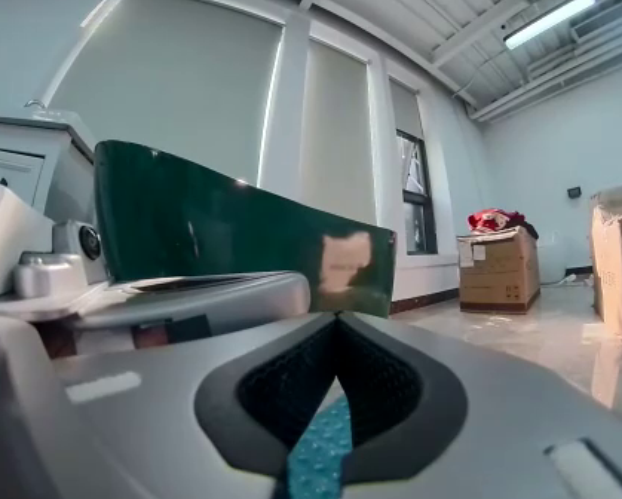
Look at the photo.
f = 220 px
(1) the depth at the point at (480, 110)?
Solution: It's 229.8 centimetres away.
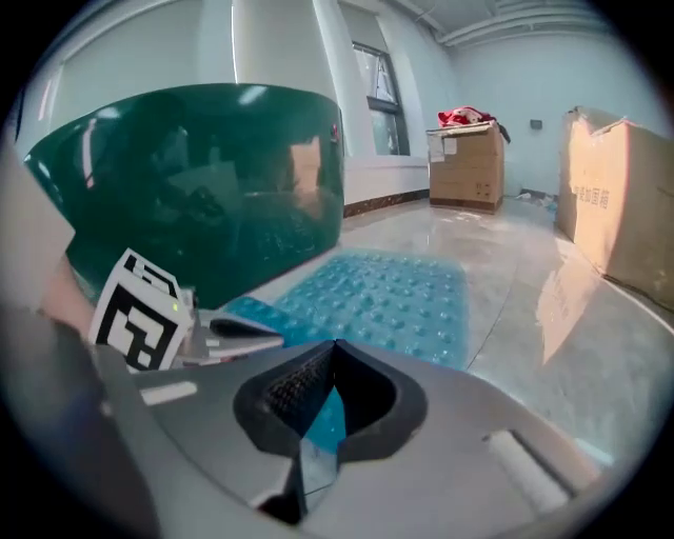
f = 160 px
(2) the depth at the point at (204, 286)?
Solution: It's 34.9 centimetres away.
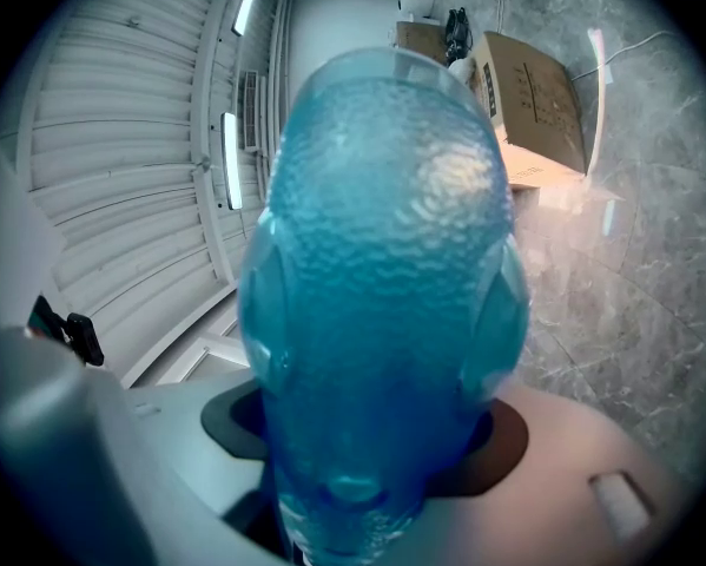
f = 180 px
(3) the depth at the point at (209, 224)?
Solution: It's 163.5 centimetres away.
